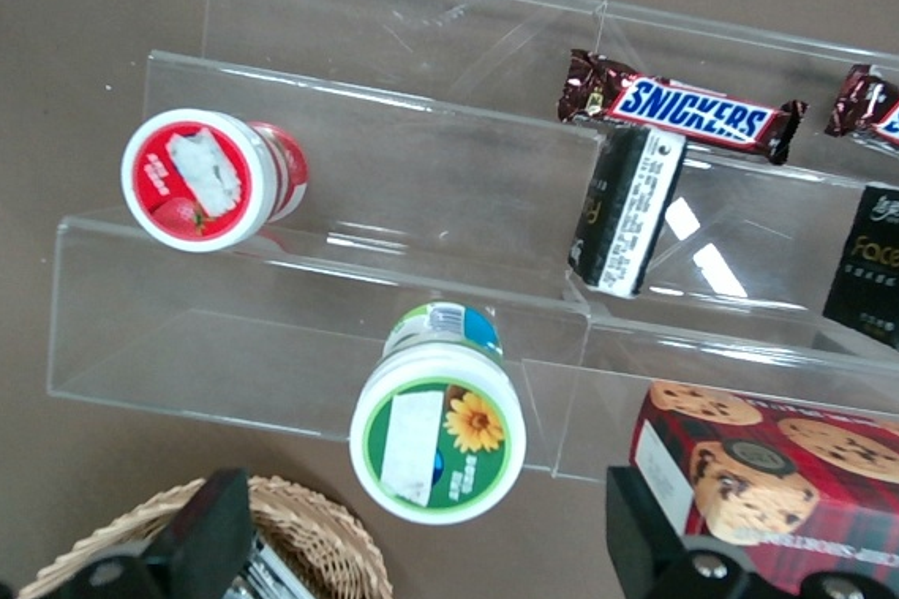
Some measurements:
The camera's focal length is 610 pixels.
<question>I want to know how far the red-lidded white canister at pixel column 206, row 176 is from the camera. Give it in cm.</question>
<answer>23</answer>
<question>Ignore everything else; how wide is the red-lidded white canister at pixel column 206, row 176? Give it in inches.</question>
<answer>2</answer>
